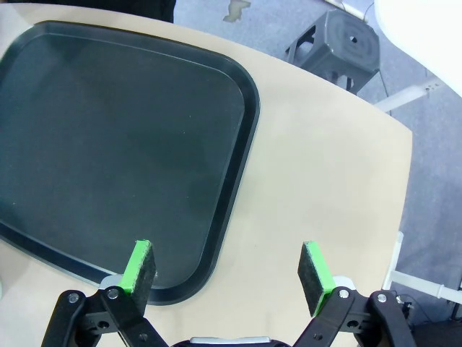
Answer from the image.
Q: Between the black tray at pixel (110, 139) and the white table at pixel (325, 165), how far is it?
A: approximately 23.7 centimetres
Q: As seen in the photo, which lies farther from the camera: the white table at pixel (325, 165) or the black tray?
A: the white table
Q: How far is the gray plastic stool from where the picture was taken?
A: approximately 82.4 centimetres
